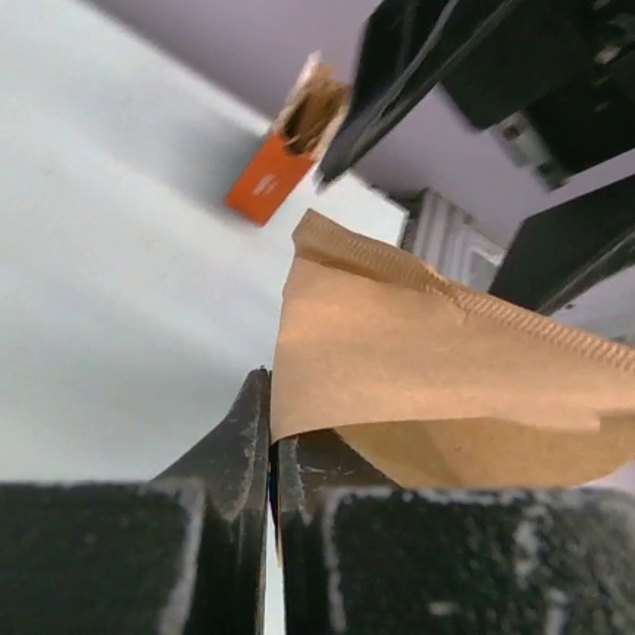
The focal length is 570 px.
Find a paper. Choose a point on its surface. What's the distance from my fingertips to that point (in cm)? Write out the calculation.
Where the fingertips would meet: at (275, 382), depth: about 14.9 cm
Paper: at (360, 310), depth: about 14.3 cm
Ahead = object depth - fingertip depth = 14.3 - 14.9 = -0.6 cm
Right of the fingertips: about 2.1 cm
Down from the fingertips: about -1.9 cm
Total distance = sqrt(ahead^2 + right^2 + down^2) = sqrt((-0.6)^2 + 2.1^2 + (-1.9)^2) = 2.9 cm
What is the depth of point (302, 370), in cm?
12.1
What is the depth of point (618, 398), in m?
0.121
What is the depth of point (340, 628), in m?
0.033
